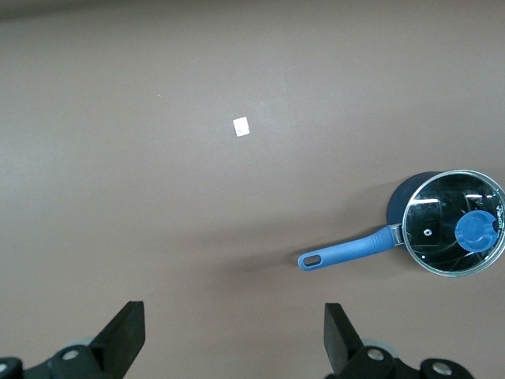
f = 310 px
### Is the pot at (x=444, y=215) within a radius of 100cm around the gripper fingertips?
yes

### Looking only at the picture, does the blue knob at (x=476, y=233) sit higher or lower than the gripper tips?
higher

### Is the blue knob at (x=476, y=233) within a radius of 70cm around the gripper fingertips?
yes

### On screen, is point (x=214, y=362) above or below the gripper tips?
below

